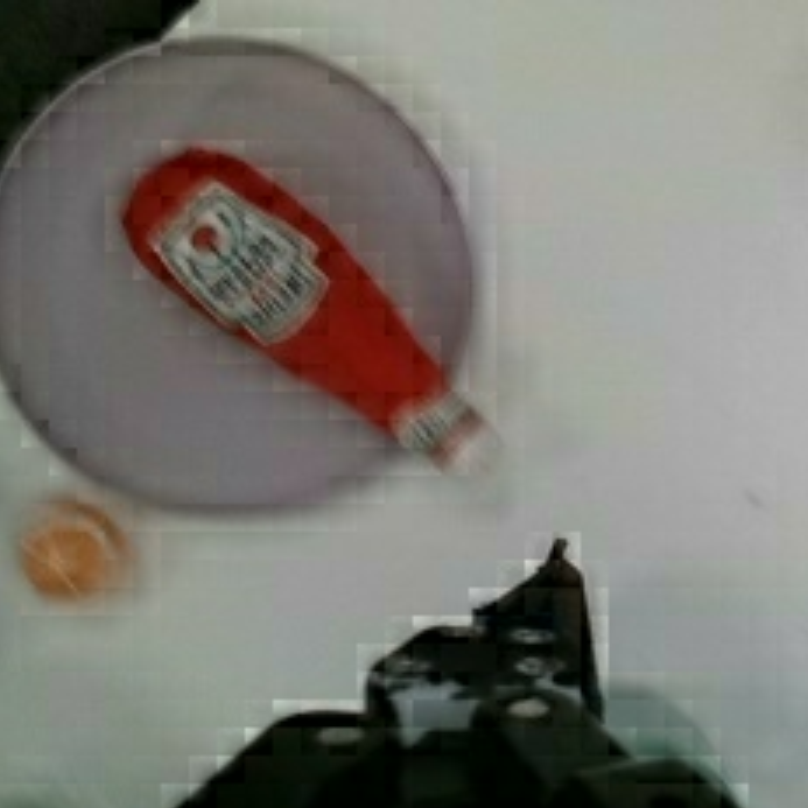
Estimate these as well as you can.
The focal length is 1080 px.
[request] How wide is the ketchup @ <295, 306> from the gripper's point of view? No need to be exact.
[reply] Approximately 6cm
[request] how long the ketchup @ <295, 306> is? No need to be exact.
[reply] Approximately 22cm
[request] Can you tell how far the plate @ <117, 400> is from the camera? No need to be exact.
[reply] Approximately 57cm
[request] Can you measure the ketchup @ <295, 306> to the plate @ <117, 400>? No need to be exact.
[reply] Approximately 11cm
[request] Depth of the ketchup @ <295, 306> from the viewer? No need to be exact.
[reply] Approximately 54cm
